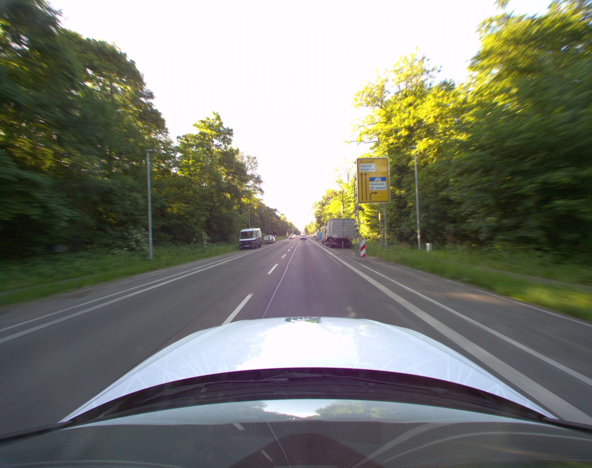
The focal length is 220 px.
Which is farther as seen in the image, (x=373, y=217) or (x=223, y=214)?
(x=223, y=214)

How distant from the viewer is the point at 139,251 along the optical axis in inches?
683

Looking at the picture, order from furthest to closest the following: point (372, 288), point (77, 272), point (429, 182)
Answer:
point (429, 182) > point (77, 272) > point (372, 288)

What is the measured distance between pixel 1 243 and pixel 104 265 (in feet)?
15.9

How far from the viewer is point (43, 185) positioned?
34.1 feet

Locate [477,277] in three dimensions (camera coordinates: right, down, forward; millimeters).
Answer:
(5511, 1358, 6883)

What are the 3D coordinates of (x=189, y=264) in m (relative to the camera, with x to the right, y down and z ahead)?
(-7.03, 1.98, 14.11)

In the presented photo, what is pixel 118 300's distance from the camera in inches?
229

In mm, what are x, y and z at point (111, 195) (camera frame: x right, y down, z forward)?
(-12582, -2429, 14741)

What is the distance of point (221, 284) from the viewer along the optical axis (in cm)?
712

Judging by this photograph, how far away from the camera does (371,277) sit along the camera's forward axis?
760 centimetres

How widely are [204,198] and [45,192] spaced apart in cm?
1992

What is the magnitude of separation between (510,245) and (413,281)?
8.43 meters

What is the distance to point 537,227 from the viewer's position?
9.52 m

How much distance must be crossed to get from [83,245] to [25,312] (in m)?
12.4

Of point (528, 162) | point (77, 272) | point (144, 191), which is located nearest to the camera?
point (528, 162)

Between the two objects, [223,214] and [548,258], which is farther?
[223,214]

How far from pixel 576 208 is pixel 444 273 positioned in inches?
194

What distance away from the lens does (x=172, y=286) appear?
7.17 metres

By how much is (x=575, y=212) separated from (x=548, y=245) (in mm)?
2484

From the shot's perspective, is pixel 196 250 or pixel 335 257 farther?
pixel 196 250

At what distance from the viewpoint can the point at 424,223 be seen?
18.1 meters

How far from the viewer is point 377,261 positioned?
40.7ft
